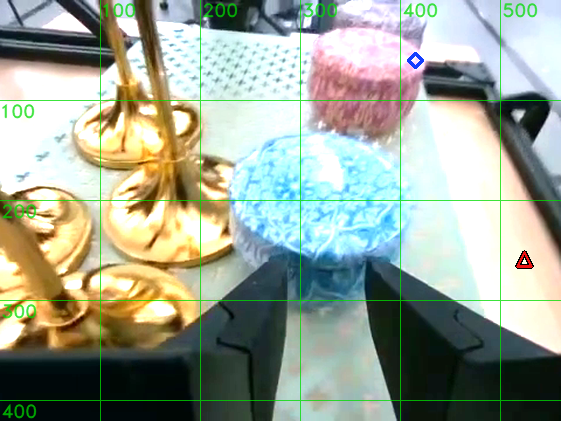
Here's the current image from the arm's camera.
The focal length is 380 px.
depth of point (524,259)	32.3 cm
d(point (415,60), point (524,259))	23.0 cm
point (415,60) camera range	19.2 cm
